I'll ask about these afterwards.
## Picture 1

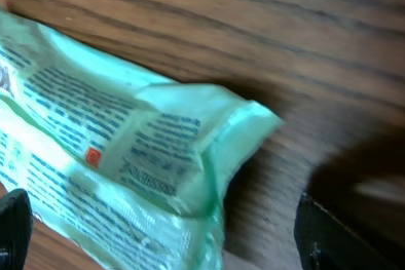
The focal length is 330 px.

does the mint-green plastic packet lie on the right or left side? left
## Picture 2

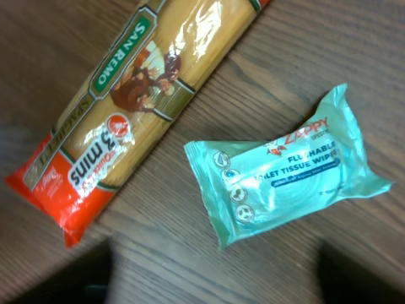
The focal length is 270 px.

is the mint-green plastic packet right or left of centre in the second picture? right
